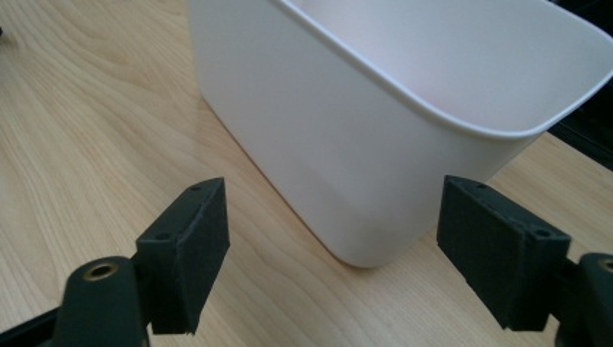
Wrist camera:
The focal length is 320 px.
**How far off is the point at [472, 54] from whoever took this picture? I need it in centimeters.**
25.2 centimeters

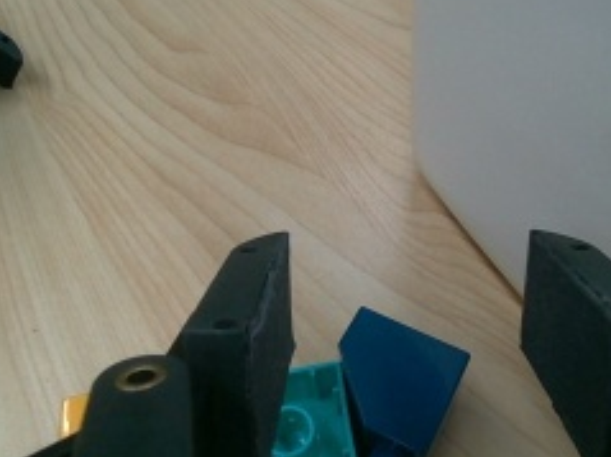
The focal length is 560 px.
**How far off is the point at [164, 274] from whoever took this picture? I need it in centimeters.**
20.1 centimeters

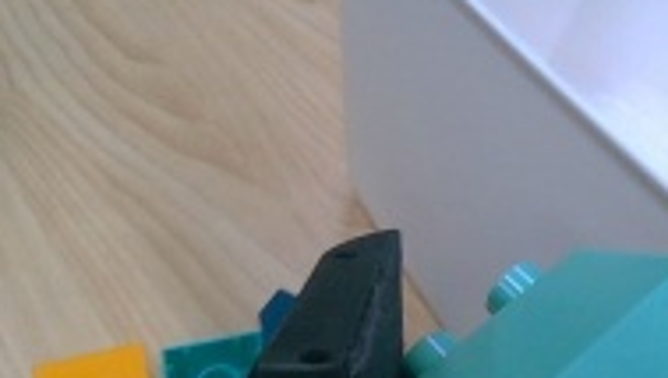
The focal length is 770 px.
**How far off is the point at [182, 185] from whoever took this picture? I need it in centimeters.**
35.1 centimeters

